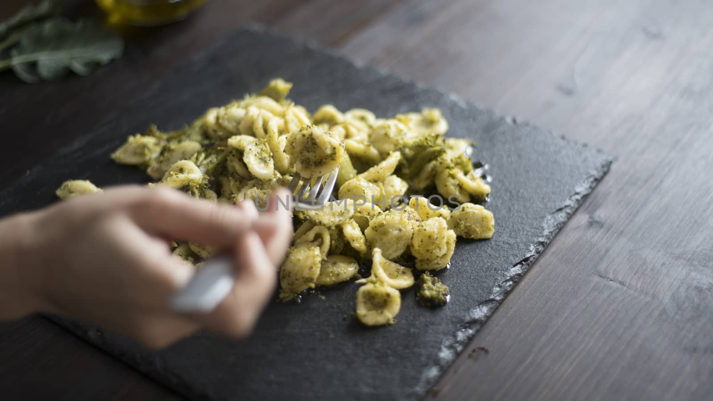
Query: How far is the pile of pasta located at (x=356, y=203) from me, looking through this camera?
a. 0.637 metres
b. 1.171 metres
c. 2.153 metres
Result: a
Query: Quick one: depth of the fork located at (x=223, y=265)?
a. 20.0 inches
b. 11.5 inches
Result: a
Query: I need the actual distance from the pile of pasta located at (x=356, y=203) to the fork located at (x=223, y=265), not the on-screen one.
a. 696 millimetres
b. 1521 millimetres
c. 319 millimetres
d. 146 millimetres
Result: d
